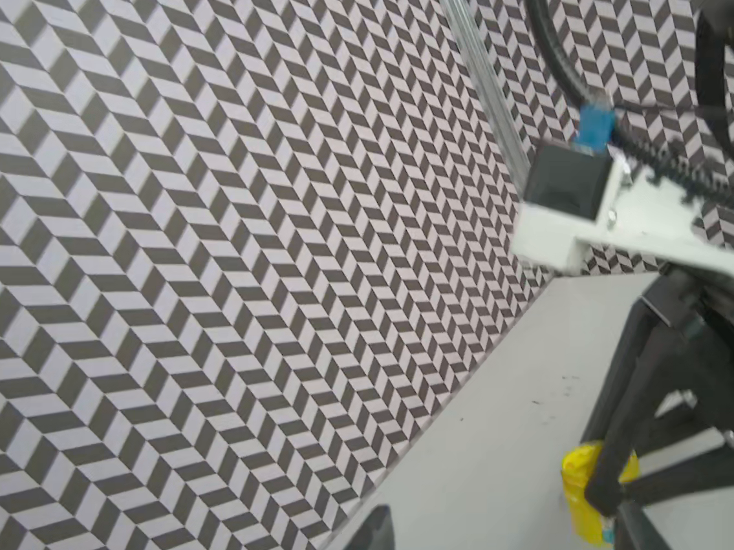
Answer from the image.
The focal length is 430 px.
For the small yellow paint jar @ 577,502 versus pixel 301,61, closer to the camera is the small yellow paint jar @ 577,502.
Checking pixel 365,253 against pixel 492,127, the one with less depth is pixel 365,253.
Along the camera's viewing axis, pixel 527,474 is 47.0 centimetres out.
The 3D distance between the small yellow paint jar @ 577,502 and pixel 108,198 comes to 49.5 centimetres.
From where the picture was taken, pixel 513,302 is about 79.6 centimetres away.
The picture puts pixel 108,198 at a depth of 50.6 centimetres.
